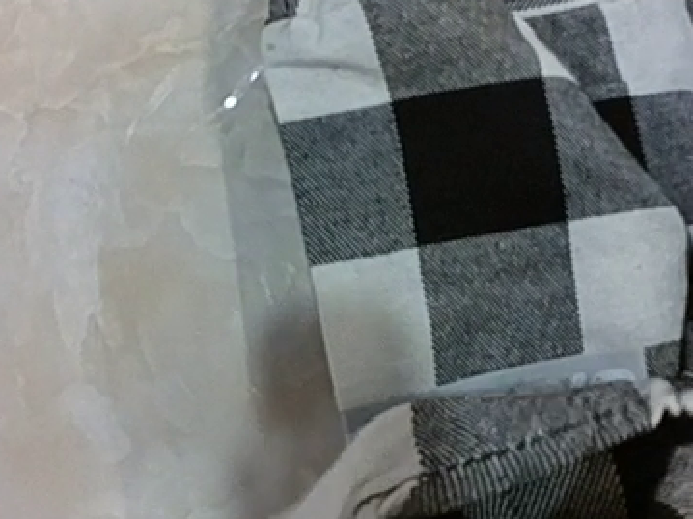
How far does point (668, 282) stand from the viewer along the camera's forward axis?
0.154 m

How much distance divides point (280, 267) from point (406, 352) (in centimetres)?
4.6

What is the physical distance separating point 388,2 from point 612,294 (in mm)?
90

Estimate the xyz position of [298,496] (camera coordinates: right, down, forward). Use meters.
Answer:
(-0.013, 0.065, 0.173)

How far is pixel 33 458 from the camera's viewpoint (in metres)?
0.173

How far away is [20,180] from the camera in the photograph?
17.9 centimetres

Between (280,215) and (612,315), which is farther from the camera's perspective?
(280,215)

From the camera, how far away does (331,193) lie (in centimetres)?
15.4

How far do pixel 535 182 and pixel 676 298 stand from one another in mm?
48

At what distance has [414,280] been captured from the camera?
0.501ft

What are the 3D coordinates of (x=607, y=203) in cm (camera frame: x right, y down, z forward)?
(6.4, -1.3, 15.3)

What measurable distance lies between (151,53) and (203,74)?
0.018 metres

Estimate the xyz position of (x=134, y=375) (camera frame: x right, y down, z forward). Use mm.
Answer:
(-59, 33, 175)

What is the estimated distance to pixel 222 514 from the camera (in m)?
0.172

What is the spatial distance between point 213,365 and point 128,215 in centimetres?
4.8

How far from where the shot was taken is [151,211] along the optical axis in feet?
0.586

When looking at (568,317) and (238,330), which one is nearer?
(568,317)

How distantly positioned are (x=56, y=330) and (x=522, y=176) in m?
0.134

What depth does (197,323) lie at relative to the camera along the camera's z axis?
0.176 m

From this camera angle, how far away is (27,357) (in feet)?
0.576

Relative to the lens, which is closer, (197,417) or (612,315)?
(612,315)
